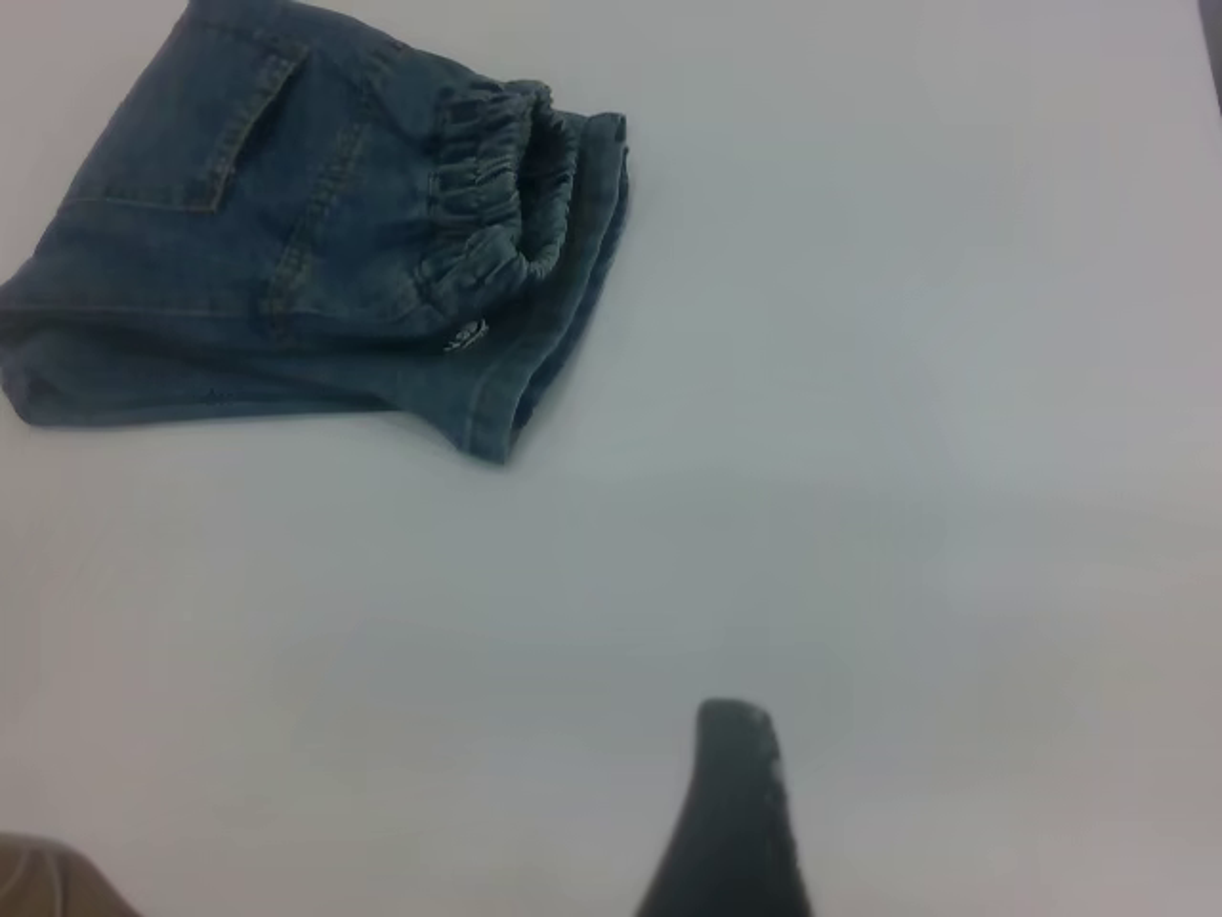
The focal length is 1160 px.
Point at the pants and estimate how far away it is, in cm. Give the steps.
Position in the image: (308, 251)
Edge pixels: (62, 205), (614, 249)
Size in pixels = √((614 - 62)² + (249 - 205)²) = 554 px
Real size ≈ 25.6 cm
Depth = focal length · real size / size in pixels = 1160 · 25.6 / 554 = 53.6 cm
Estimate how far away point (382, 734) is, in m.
0.42
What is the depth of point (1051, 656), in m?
0.41
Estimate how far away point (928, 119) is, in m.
0.56
